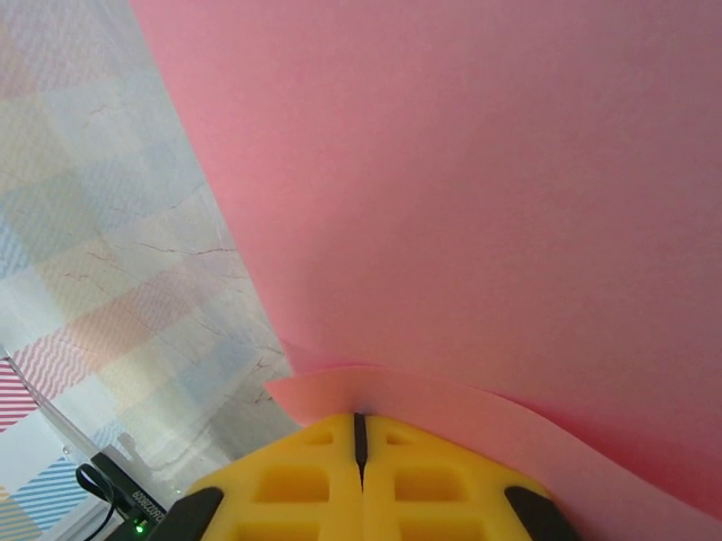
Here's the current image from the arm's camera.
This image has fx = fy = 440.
camera to point (429, 373) distance pls
Roughly is fine. Say it as you would aloud.

Seven centimetres

How far back is point (216, 453) relative to point (157, 313), as seen by the camera? Roughly is fine. Say it as you would aloud.

Four centimetres

What distance is point (426, 422) from the camera at? Roughly is fine. Say it as you would aloud.

Eight centimetres

How much depth separates point (174, 70) from point (137, 400)? Roughly is fine. Say it as you would aloud.

Fourteen centimetres

How far is point (109, 23) from where the picture was taken? Roughly is fine. Say it as you would aloud.

Eight centimetres

